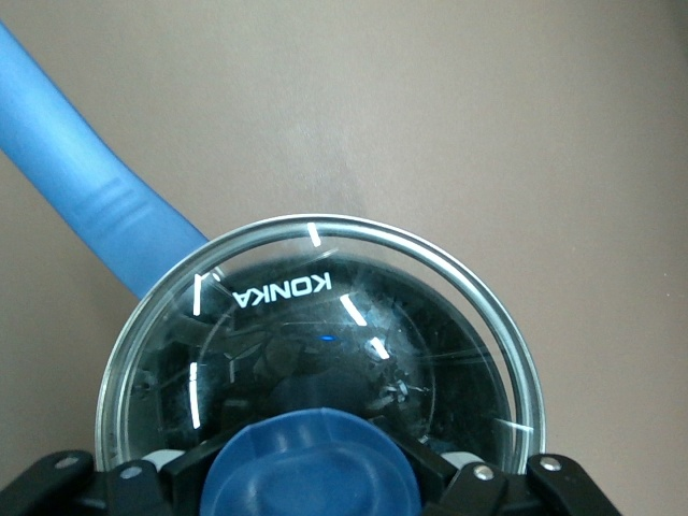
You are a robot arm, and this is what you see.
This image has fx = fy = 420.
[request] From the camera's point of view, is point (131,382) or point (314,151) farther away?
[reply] point (314,151)
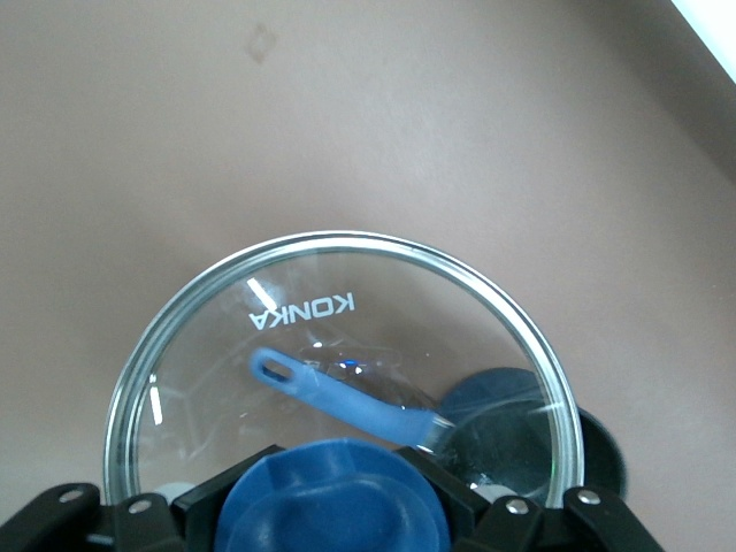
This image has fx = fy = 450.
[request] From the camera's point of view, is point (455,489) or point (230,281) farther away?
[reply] point (230,281)
